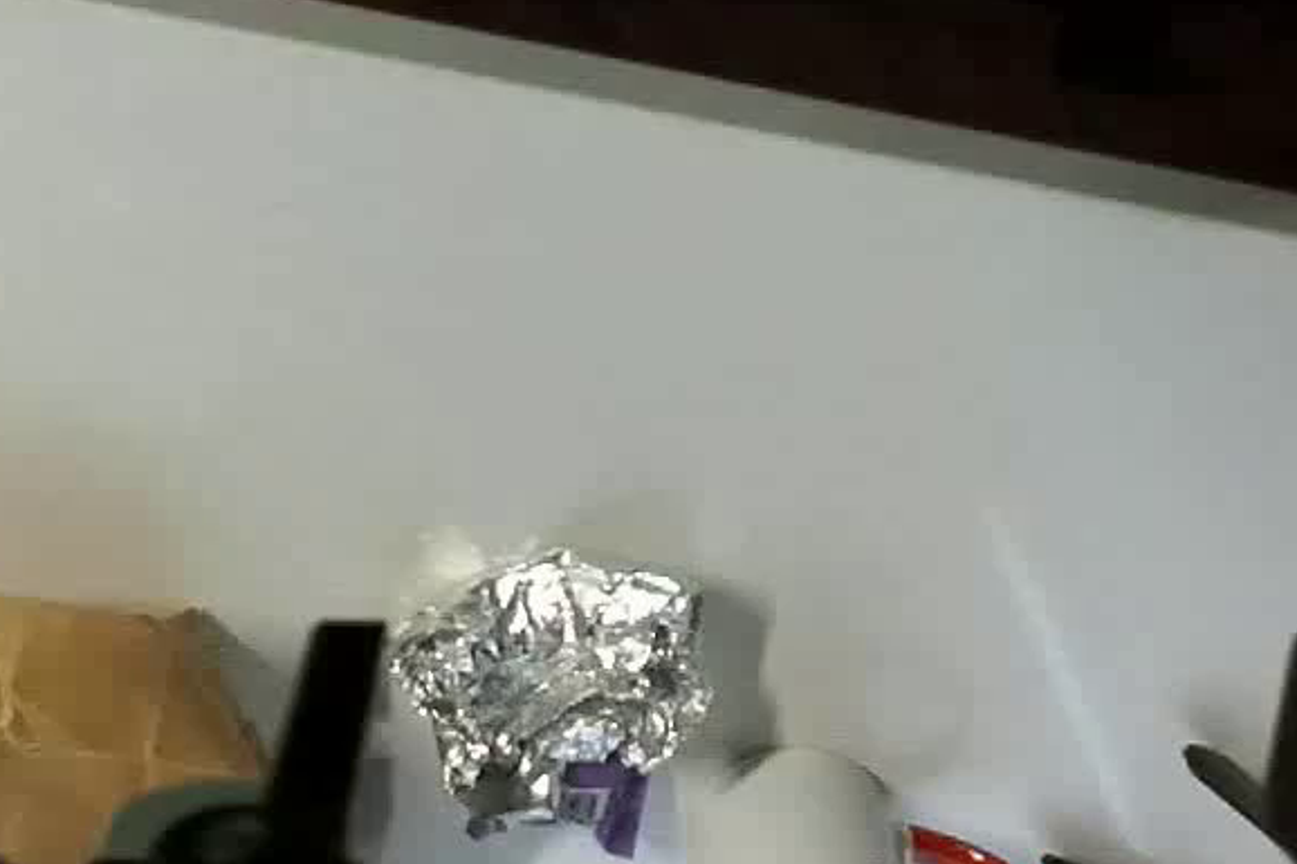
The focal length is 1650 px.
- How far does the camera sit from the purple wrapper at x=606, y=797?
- 568 millimetres
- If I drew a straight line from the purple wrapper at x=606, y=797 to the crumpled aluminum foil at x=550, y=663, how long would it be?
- 66 millimetres
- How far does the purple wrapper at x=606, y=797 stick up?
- 25 millimetres
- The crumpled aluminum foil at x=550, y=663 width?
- 95 millimetres
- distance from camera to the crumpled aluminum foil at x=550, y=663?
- 530 millimetres
